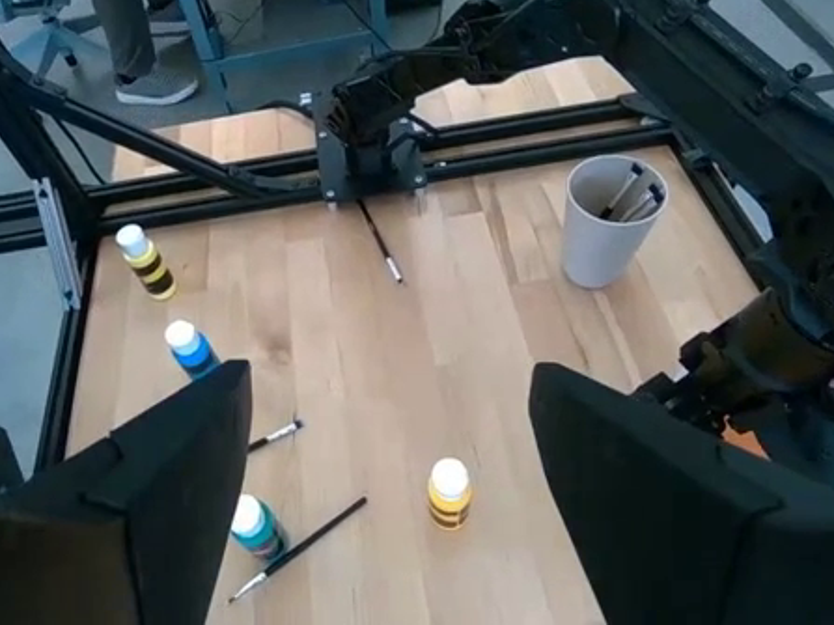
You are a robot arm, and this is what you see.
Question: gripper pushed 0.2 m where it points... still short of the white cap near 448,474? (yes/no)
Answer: Yes.

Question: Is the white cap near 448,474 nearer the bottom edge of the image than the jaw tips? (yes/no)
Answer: Yes.

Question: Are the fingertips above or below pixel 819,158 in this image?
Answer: Below.

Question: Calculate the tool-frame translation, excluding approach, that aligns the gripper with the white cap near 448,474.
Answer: Right 0.068 m / down 0.230 m.

